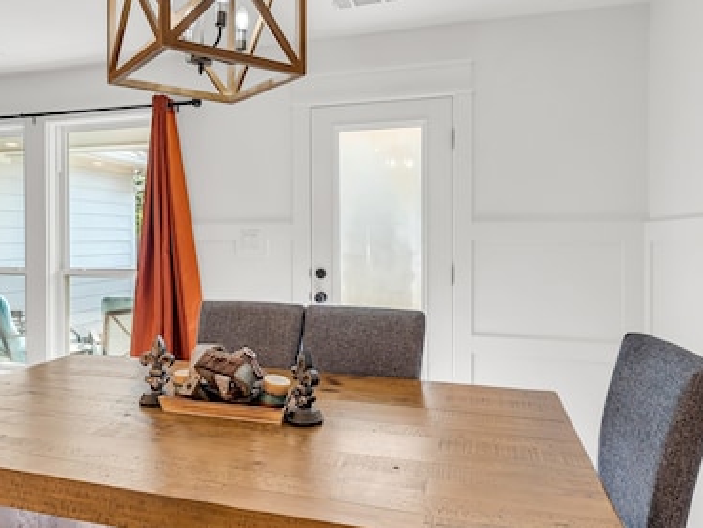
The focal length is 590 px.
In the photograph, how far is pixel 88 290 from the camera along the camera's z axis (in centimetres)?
406

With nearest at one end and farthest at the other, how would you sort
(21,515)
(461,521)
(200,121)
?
1. (461,521)
2. (21,515)
3. (200,121)

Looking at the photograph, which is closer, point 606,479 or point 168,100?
point 606,479

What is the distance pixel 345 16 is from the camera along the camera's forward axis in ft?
10.0

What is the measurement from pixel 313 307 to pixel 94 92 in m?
2.58

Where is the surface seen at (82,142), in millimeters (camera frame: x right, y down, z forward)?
(-1912, -866, 4014)

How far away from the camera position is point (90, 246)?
4.03 metres

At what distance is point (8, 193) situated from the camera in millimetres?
4192

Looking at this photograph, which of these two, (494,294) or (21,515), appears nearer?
(21,515)

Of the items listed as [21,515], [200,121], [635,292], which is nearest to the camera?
[21,515]

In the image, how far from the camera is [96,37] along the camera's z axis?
328 cm

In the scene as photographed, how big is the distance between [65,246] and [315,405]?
10.3ft

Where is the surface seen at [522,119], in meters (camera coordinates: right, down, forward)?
(0.88, -0.76, 3.17)

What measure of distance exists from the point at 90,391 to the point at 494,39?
265 cm

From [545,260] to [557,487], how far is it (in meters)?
2.10

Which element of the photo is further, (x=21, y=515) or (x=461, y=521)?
(x=21, y=515)

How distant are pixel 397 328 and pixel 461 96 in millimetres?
1618

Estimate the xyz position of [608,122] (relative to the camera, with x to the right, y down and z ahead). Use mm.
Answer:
(1274, -706, 3077)

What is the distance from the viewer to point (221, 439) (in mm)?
1409

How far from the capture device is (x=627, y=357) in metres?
1.70

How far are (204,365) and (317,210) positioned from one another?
1873 mm

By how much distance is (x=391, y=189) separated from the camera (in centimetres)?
334

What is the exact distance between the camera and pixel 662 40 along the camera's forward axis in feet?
9.37
